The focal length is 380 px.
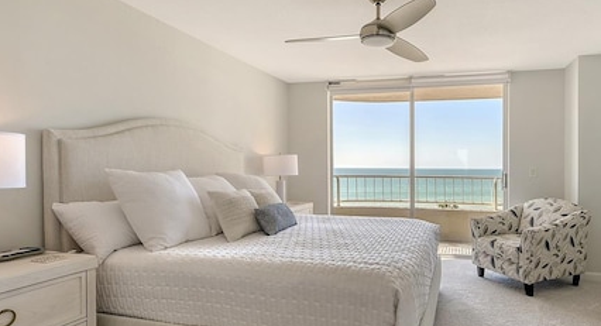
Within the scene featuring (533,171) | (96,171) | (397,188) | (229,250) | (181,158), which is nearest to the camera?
(229,250)

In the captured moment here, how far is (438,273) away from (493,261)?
3.02 ft

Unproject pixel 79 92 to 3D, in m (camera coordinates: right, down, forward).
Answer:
(-1.40, -0.46, 2.71)

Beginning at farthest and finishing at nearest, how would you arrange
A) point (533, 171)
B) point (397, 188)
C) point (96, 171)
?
point (397, 188) > point (533, 171) > point (96, 171)

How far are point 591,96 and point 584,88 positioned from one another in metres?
0.11

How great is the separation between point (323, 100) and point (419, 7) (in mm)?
3289

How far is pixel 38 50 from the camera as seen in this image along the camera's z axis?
248 centimetres

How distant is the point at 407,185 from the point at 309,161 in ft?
4.70

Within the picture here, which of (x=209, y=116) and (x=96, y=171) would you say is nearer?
(x=96, y=171)

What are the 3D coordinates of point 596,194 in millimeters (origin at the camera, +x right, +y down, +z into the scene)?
(3110, 329, 3541)

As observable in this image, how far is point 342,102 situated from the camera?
5483mm

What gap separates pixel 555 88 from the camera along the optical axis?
4148 mm

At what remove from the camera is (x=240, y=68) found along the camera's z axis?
439 centimetres

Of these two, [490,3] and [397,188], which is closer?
[490,3]

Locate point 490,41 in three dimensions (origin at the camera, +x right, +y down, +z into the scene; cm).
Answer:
(177, -113, 328)

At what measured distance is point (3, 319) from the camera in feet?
5.92

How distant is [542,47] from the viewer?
3.37 meters

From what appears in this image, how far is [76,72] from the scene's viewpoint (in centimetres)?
268

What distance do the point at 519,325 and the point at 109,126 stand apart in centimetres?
328

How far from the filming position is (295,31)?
129 inches

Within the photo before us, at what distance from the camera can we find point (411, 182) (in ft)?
16.6

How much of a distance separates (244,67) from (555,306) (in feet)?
12.9
